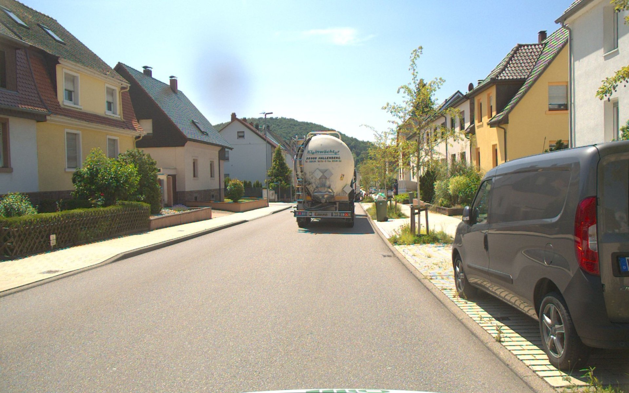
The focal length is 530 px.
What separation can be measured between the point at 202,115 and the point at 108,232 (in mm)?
33476

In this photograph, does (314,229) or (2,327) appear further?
(314,229)

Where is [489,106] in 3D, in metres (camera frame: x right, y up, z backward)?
(9.79, 4.78, -30.55)

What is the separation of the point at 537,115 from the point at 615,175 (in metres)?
24.6

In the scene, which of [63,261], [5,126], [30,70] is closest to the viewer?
[63,261]

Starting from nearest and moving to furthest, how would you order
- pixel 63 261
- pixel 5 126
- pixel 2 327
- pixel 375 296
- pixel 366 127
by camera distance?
pixel 2 327 < pixel 375 296 < pixel 63 261 < pixel 5 126 < pixel 366 127

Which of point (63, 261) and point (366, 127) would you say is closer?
point (63, 261)

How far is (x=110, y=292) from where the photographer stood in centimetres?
848

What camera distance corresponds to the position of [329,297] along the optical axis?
311 inches

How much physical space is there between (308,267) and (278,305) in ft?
12.2

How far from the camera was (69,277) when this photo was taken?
9.87m

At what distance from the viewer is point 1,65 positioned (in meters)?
18.4

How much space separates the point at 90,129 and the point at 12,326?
19506mm

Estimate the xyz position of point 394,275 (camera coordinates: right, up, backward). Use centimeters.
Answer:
(142, -147, -996)

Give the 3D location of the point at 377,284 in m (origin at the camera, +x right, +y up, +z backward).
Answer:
(0.99, -1.48, -9.03)

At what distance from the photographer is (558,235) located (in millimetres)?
4573

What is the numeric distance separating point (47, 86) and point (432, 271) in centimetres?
1797

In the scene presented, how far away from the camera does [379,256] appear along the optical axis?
12.9m

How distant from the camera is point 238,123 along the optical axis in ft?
233

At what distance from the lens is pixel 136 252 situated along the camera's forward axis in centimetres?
1321

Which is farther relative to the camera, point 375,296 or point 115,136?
point 115,136

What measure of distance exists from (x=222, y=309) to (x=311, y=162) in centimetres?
1432

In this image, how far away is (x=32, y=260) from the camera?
11782 millimetres
